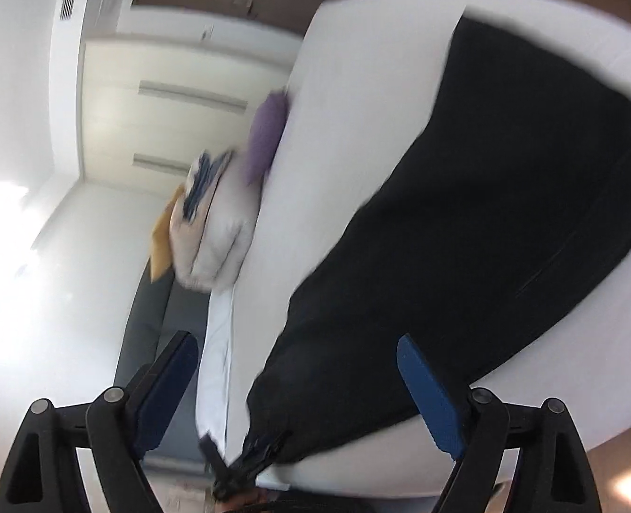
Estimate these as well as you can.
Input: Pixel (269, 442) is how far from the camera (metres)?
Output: 0.39m
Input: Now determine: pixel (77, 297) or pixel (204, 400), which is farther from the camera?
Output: pixel (77, 297)
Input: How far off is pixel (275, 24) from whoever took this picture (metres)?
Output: 2.19m
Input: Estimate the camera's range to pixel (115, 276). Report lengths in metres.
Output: 2.11m
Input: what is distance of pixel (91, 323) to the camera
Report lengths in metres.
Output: 1.79m
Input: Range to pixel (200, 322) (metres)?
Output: 1.97m
